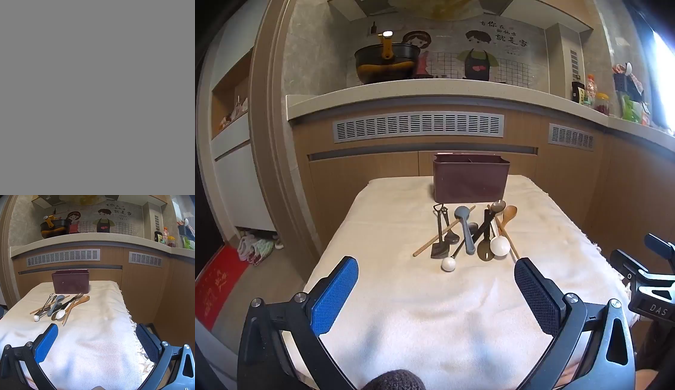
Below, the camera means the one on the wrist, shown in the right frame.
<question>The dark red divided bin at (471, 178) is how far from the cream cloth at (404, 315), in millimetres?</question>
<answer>Just about 320 mm.</answer>
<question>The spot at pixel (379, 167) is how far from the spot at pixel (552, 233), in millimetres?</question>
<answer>Just about 555 mm.</answer>
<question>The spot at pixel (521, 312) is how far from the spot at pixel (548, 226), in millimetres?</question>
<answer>Just about 226 mm.</answer>
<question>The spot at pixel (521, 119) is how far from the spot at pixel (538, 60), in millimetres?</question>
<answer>Just about 860 mm.</answer>
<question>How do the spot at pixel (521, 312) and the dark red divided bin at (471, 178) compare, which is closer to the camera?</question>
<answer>The closer one is the spot at pixel (521, 312).</answer>
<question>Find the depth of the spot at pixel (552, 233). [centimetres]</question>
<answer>Depth: 32.2 cm.</answer>
